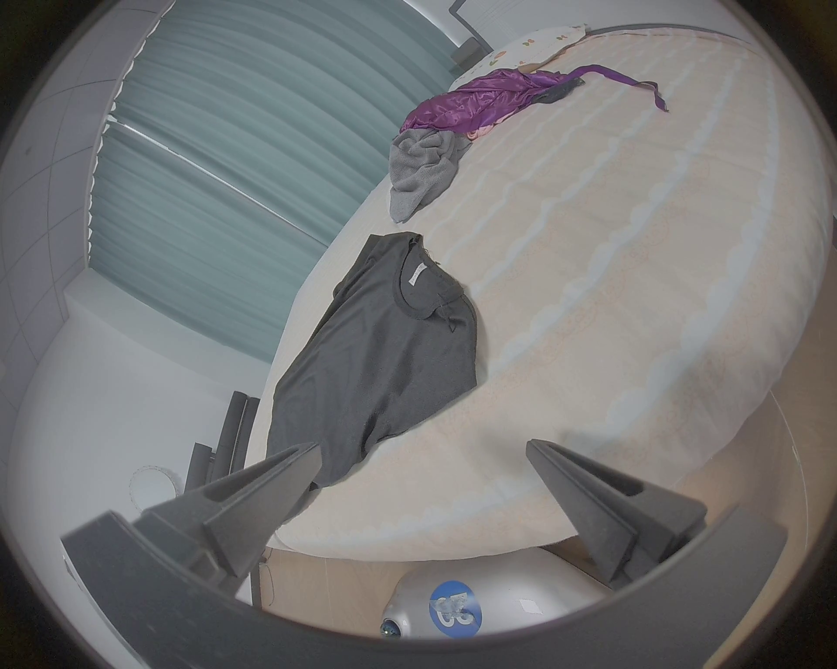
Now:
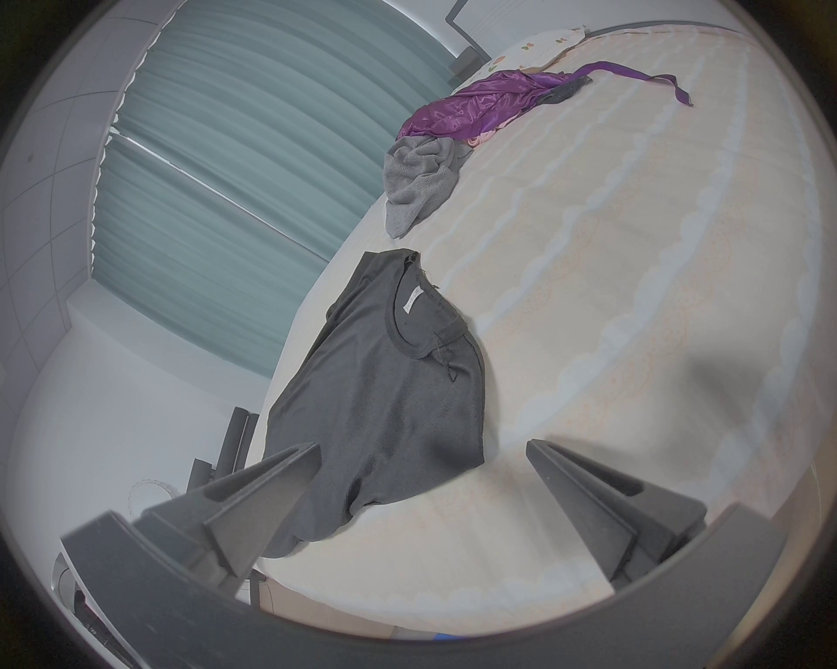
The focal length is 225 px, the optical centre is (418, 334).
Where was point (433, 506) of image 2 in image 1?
[438, 429]
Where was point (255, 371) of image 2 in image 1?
[255, 356]
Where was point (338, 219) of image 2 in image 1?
[339, 205]
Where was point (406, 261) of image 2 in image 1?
[410, 242]
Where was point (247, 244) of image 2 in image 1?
[246, 229]
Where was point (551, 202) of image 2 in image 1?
[534, 194]
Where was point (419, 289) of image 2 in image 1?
[422, 265]
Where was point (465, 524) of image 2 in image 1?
[464, 437]
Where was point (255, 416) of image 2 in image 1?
[256, 399]
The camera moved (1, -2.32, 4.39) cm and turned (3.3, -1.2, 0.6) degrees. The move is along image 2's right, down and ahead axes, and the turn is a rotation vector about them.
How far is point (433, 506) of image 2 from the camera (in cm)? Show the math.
Same point in image 1: (438, 429)
Lens distortion: too large to triangulate
Estimated depth ~ 11.9 cm
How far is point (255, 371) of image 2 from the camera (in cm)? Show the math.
Same point in image 1: (255, 356)
Lens distortion: too large to triangulate
Estimated depth ~ 221.2 cm
